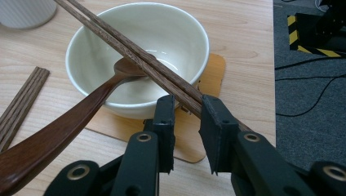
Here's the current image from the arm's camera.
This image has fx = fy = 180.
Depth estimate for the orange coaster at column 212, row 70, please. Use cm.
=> 21.9 cm
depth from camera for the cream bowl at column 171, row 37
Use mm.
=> 196 mm
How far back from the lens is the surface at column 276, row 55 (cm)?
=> 102.9 cm
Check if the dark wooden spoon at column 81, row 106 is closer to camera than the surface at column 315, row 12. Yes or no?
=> yes
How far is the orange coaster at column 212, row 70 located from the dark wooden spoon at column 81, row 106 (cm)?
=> 15.8 cm
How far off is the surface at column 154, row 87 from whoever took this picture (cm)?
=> 20.2 cm
